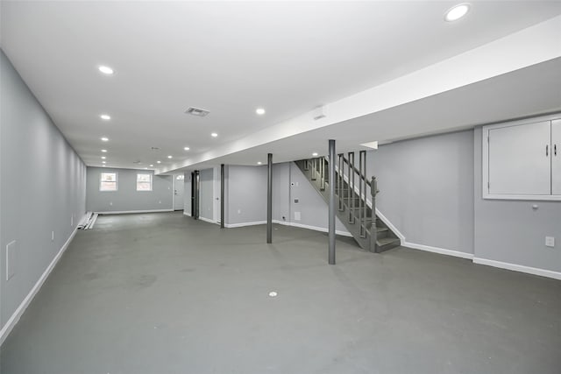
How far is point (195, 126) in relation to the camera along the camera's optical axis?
454 cm

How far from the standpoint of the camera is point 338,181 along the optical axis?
21.3 ft

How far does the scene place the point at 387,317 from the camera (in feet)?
8.08

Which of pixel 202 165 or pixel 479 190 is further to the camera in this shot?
pixel 202 165

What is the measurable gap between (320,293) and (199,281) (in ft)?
5.72

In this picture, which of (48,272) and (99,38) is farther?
(48,272)

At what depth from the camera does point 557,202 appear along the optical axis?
3605 millimetres

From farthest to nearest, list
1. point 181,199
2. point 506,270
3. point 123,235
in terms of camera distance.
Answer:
point 181,199
point 123,235
point 506,270

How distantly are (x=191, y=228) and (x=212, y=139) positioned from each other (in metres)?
3.84

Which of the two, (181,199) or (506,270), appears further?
(181,199)

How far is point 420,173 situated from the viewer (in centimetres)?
533

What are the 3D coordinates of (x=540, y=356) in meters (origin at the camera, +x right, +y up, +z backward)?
(2.09, -1.37, -1.89)

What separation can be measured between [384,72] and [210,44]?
1.74 m

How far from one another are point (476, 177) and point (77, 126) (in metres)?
7.65

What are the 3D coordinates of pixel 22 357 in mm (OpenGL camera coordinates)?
(-2022, -1339, -1843)

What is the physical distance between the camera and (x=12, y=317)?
2.26 metres

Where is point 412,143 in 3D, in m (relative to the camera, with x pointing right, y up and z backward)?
(3.08, 1.02, -5.49)

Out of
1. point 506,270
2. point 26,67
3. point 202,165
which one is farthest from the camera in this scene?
point 202,165

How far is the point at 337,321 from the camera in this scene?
7.84 feet

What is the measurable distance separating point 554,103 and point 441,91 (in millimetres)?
1541

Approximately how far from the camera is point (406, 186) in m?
5.57

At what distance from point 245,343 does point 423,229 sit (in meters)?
4.78

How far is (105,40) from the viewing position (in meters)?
1.92
